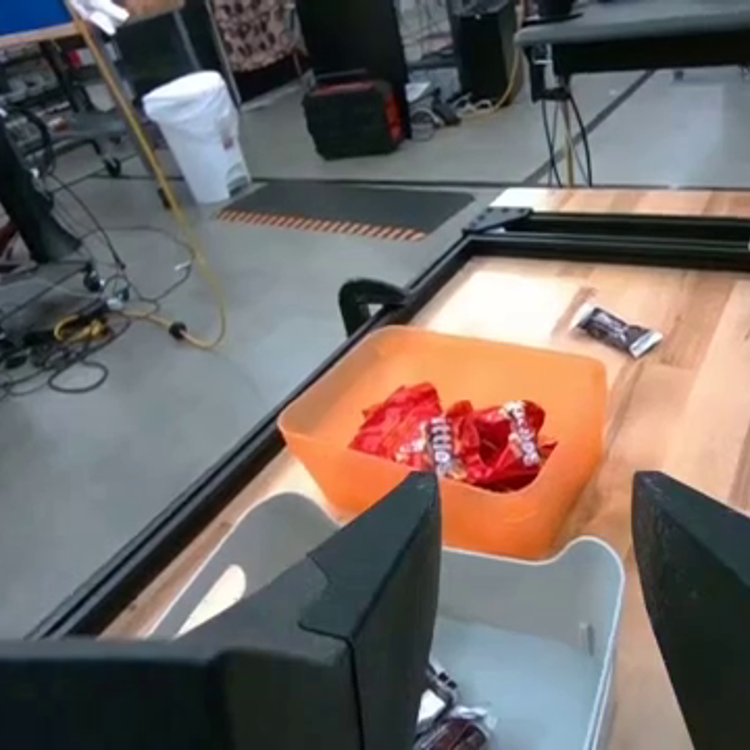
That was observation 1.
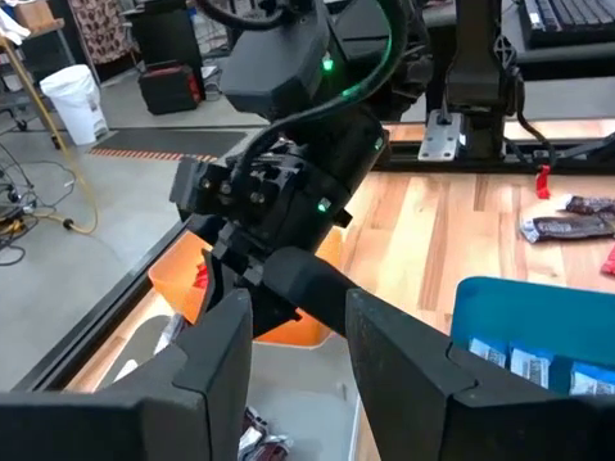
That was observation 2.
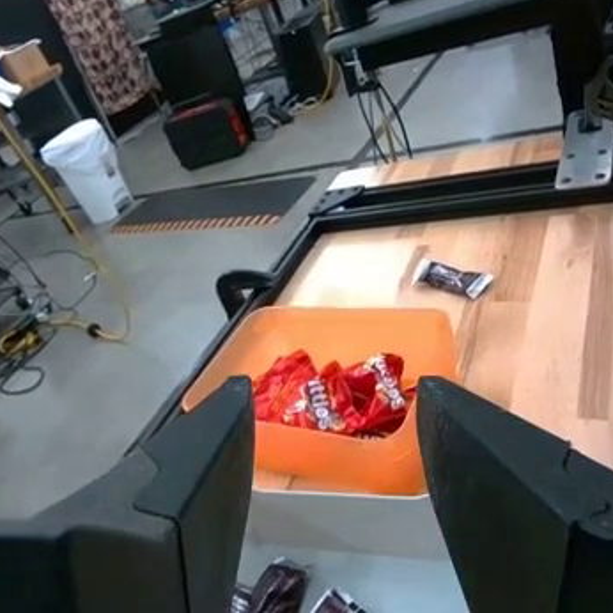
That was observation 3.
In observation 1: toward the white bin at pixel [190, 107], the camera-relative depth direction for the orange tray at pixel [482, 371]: farther
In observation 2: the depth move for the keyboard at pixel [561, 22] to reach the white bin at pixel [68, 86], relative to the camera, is farther
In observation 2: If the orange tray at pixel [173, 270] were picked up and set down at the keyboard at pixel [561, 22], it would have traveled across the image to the right.
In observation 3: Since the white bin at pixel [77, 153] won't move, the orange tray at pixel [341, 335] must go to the left in the image to meet it.
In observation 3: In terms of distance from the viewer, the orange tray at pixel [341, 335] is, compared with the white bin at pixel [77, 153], closer.
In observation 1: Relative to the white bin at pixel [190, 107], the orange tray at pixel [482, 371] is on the right in the image.
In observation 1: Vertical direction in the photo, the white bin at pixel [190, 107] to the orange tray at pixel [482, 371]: down.
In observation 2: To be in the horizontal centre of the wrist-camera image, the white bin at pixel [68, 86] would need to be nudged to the right.
